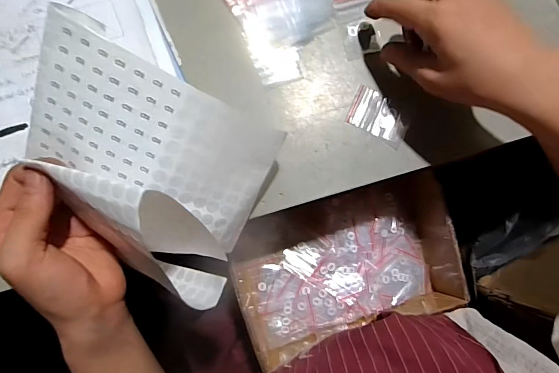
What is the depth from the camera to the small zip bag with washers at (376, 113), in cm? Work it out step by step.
Opposite edges: (352, 101), (406, 130)
Real span across the view ≈ 6.0 cm
Span in the image = √((406 - 352)² + (130 - 101)²) = 61 px
Focal length ≈ 370 px
Distance = focal length · real span / span in the image = 370 · 6.0 / 61 = 36.4 cm
